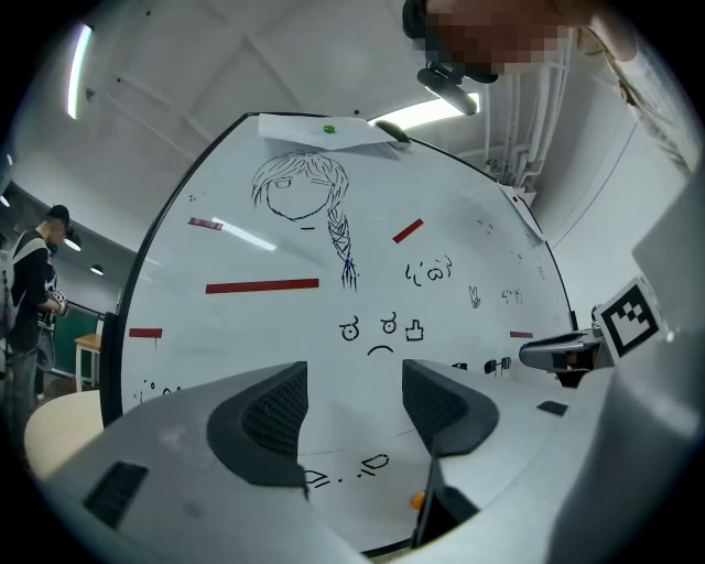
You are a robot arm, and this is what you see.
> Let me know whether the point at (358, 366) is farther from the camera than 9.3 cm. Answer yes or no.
yes
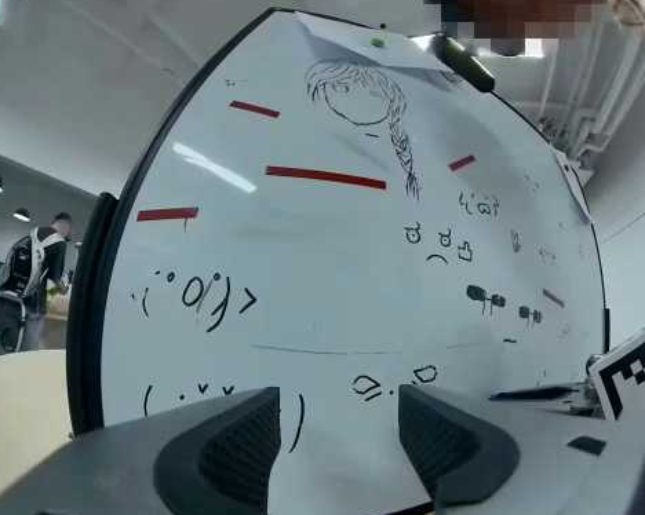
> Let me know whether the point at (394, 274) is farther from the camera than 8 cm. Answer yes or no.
yes
